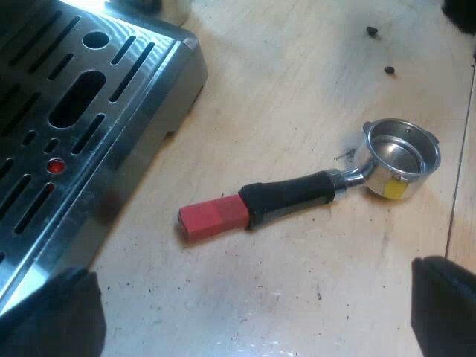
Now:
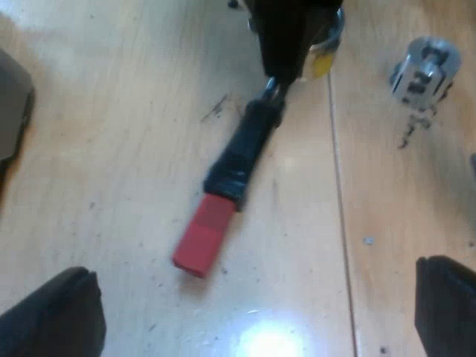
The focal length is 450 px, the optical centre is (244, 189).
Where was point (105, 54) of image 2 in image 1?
[268, 75]
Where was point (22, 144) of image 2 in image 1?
[180, 125]
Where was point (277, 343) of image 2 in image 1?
out of view
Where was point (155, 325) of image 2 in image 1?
[247, 318]
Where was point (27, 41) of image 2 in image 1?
[207, 42]
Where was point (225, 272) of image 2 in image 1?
[320, 298]
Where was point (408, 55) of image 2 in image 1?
out of view
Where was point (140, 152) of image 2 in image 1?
[275, 167]
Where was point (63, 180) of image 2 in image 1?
[205, 166]
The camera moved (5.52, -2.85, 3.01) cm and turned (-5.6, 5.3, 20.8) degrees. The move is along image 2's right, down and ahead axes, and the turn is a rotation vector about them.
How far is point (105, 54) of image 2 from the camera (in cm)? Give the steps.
Same point in image 1: (268, 75)
Lens distortion: small
With the camera's turn undone = (268, 75) rotated by (5.6, -5.3, -20.8) degrees = (176, 34)
Disparity in x = 176 − 105 = 71 px
Pixels from centre = 176 − 244 = -68 px
Depth = (focal length × move right − pixels from centre × move ahead) / disparity = (450 × 5.52 − (-68) × 3.01) / 71 = (2484 − (-204.68)) / 71 = 2688.68 / 71 = 37.9 cm
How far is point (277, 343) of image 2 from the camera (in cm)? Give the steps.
Same point in image 1: out of view, so can't triangulate
Estimated depth ≈ 27.9 cm
